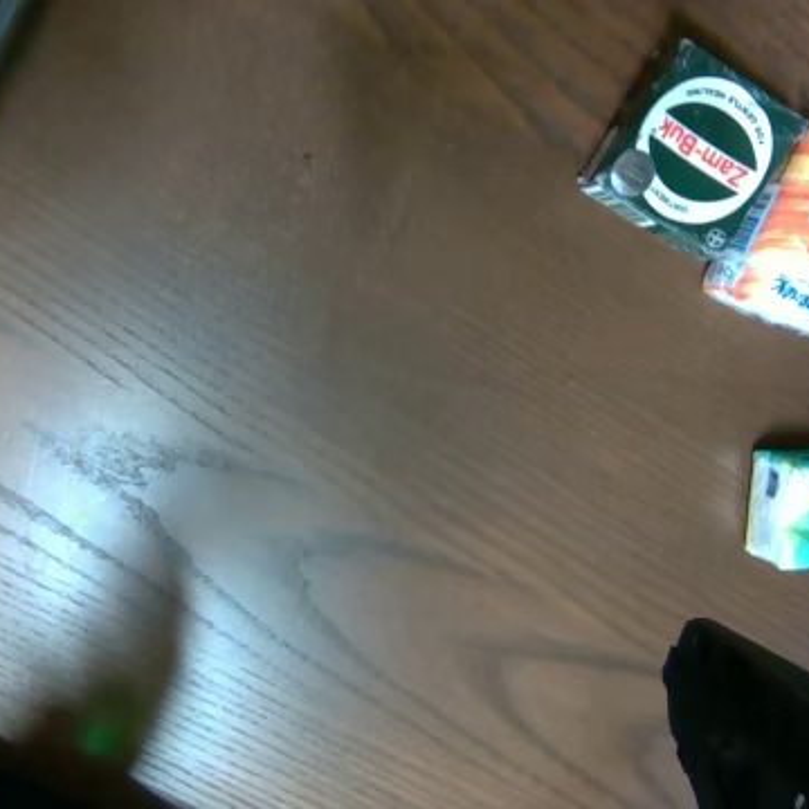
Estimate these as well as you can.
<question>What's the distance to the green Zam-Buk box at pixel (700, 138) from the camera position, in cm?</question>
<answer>28.7 centimeters.</answer>
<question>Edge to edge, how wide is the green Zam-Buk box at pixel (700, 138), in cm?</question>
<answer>7.0 centimeters.</answer>
